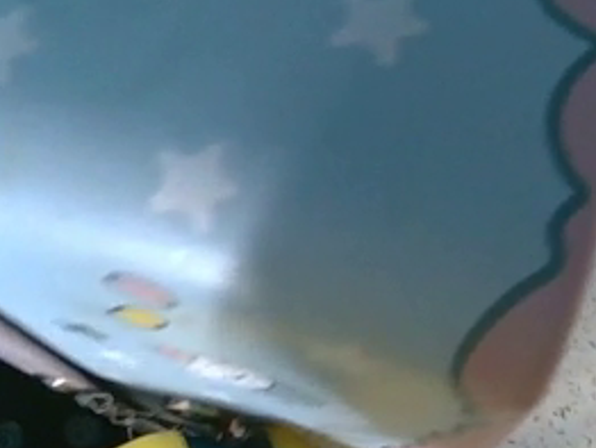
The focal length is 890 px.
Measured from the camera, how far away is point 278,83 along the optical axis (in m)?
0.066

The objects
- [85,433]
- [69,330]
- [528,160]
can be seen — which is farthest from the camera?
[85,433]

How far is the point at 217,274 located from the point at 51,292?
0.066 feet

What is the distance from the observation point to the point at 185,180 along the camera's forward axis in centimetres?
6.5

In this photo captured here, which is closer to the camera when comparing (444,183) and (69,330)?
(444,183)

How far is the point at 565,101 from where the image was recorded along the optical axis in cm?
6.4

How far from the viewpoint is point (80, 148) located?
6.7 cm

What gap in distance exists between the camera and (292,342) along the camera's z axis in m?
0.070

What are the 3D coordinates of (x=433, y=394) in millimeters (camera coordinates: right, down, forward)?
(11, 14, 72)

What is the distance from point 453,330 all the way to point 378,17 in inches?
0.92

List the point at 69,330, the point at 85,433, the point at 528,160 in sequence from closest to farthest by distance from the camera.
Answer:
the point at 528,160
the point at 69,330
the point at 85,433

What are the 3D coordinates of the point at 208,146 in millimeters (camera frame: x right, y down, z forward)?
(-7, -5, 65)

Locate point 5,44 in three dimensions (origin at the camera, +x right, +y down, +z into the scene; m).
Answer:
(-0.022, -0.013, 0.068)

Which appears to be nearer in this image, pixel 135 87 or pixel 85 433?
pixel 135 87

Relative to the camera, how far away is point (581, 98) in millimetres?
64

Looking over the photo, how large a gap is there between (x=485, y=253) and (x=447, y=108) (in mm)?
11

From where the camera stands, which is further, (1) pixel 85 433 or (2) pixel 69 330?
(1) pixel 85 433

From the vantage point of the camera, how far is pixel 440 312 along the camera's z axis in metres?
0.065

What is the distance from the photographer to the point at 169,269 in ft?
0.224

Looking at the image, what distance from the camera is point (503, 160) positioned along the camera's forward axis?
64 millimetres

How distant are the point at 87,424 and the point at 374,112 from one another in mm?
163

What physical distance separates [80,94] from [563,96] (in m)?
0.035
